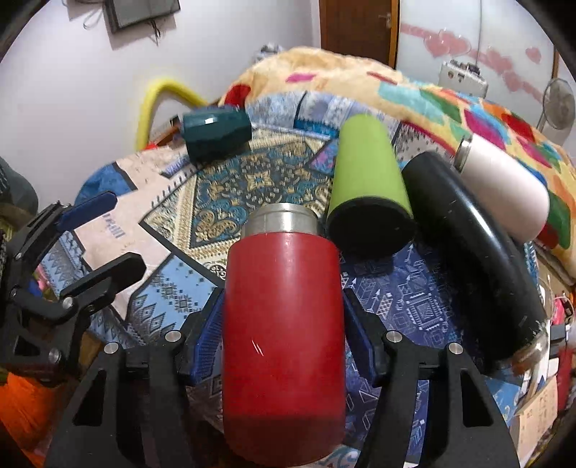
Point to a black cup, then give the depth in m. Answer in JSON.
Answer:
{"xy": [468, 230], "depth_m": 0.121}

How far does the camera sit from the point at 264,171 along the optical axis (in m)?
0.257

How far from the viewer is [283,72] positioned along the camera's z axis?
0.556 metres

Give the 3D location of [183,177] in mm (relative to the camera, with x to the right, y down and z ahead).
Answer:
(-130, -81, 267)

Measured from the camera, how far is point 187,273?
17.9cm

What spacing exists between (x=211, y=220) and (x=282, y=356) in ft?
0.553

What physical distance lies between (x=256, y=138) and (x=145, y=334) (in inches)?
11.56

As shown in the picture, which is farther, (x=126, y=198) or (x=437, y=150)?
(x=437, y=150)

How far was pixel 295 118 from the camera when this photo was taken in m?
0.460

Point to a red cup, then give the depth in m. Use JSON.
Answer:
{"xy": [282, 324], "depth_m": 0.080}

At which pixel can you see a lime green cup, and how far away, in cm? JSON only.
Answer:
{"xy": [367, 180], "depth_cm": 14.0}

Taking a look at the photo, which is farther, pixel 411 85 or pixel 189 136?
pixel 411 85

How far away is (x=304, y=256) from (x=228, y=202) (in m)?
0.157

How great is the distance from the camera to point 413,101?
38.9cm

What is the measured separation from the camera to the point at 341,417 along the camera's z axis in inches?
2.74

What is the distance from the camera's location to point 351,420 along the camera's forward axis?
0.101 metres

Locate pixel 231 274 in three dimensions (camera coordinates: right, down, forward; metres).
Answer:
(-0.023, 0.016, 0.101)

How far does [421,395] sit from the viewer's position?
102 millimetres

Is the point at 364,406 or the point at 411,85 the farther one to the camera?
the point at 411,85

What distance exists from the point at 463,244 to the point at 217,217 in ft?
0.726

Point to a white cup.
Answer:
(504, 187)
